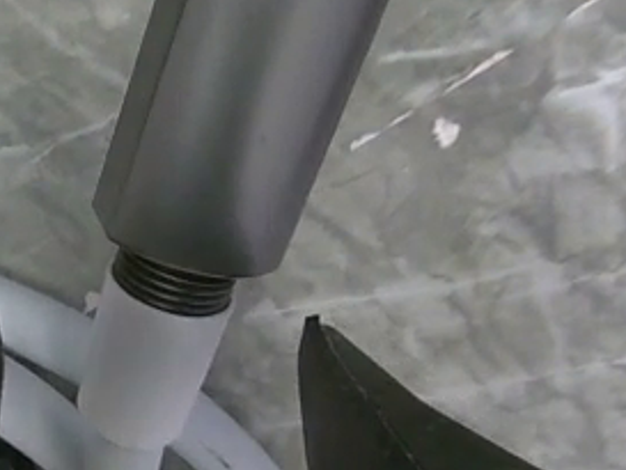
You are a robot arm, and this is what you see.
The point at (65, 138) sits 18 cm from the camera.
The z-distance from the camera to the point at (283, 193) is 14 cm.
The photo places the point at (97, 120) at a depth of 18 cm.
